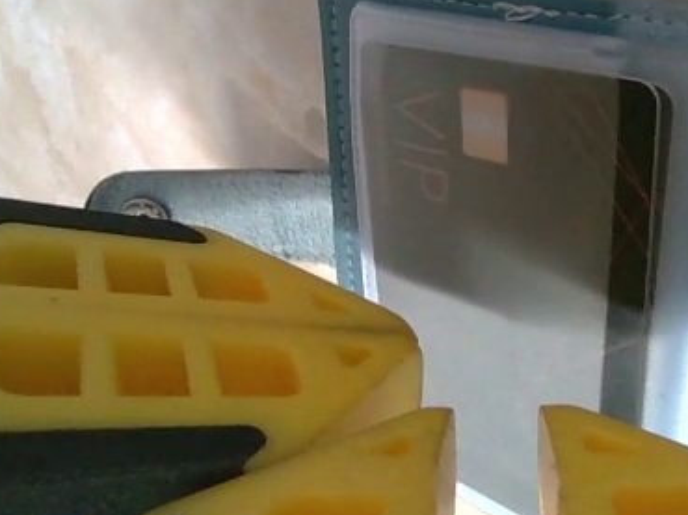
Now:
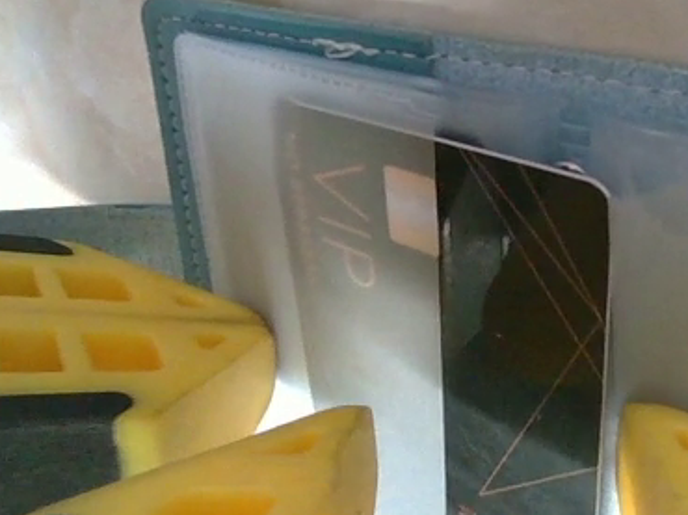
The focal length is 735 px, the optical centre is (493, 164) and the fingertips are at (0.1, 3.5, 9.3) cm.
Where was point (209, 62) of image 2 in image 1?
[381, 30]
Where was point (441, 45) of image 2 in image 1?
[624, 6]
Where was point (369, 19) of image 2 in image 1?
out of view
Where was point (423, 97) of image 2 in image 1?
[600, 56]
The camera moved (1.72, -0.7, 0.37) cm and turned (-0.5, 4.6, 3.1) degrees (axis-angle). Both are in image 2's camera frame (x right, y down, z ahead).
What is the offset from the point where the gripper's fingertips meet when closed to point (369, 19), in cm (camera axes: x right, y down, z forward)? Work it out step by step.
Same point in image 1: out of view, so can't triangulate
Depth: about 10.1 cm
Right of the camera = (x - centre x) * depth / focal length = (369 - 493) * 10.1 / 735 = -1.7 cm
Down from the camera = (y - centre y) * depth / focal length = (19 - 164) * 10.1 / 735 = -2.0 cm
Offset = (right, down, depth) - fingertips = (-1.7, -2.0, 10.1) - (0.1, 3.5, 9.3) = (-1.8, -5.5, 0.8) cm
Between the fingers? no
